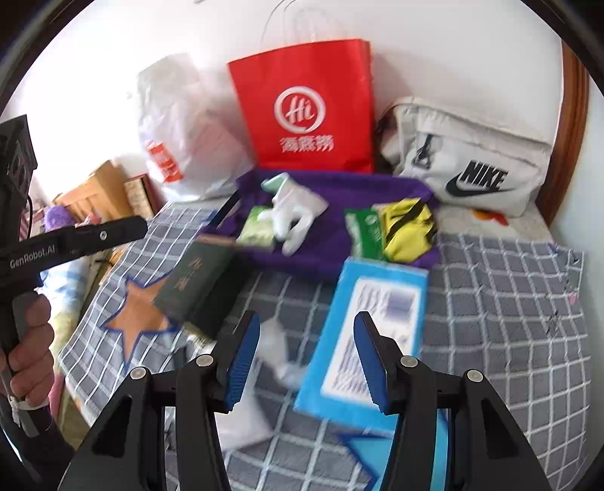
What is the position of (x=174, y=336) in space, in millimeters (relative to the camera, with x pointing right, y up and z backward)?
(-185, -111, -274)

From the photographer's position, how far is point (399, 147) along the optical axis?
1.168ft

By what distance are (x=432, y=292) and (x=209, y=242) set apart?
297mm

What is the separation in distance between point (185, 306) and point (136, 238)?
0.115 m

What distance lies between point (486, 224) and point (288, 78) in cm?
41.7

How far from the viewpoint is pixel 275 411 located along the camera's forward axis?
0.661ft

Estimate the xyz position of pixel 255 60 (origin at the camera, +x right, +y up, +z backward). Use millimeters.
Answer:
(-84, 324, -273)

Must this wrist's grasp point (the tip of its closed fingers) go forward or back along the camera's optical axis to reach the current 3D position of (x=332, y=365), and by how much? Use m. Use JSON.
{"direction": "forward", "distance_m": 0.047}

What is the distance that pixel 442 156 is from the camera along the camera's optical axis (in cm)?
30.9

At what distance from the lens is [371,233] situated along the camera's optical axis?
33.0 centimetres

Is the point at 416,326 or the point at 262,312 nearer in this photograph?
the point at 416,326

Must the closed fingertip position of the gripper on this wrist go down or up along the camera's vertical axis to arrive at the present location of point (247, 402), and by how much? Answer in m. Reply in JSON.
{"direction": "down", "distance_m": 0.101}

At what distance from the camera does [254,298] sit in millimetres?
298

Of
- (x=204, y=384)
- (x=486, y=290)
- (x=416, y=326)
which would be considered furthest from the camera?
(x=486, y=290)

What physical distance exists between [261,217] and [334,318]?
0.639ft

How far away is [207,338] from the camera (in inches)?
10.21

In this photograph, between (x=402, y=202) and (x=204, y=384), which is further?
(x=402, y=202)

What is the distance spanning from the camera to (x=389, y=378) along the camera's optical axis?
69mm

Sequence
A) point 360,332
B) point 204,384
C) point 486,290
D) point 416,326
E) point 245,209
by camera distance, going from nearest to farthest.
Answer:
point 204,384
point 360,332
point 416,326
point 486,290
point 245,209

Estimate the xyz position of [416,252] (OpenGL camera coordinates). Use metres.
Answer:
(0.131, 0.006, -0.258)

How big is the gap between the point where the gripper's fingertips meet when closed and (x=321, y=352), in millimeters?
73

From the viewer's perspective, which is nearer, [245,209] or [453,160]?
[453,160]

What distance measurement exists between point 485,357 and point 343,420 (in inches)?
6.83

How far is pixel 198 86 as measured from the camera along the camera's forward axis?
1.003ft

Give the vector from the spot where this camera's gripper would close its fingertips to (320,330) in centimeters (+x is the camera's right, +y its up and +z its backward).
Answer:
(1.5, -4.7, -12.8)

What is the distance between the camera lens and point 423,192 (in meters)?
0.330

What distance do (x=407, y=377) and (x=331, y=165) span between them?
39.6 centimetres
